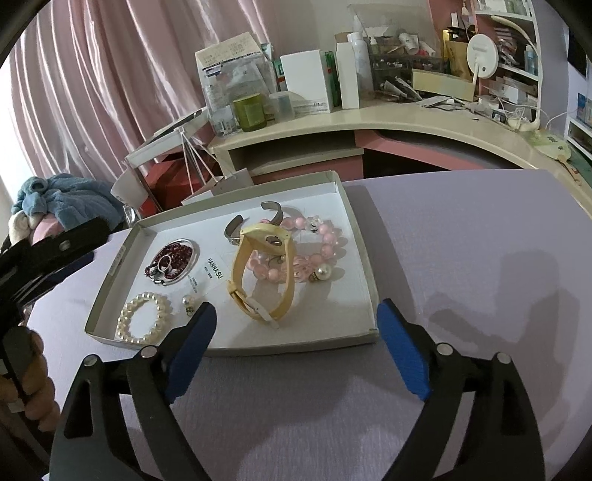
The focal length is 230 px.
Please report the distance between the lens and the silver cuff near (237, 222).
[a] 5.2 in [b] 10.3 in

b

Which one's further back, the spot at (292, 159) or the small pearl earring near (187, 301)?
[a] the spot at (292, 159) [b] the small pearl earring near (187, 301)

a

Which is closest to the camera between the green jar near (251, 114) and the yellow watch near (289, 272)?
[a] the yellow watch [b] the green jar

a

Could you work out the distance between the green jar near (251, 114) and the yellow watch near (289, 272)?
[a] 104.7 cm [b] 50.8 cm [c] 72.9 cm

b

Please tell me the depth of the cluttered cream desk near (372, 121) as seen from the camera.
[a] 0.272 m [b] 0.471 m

b

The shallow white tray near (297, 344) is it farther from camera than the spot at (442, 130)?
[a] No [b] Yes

a

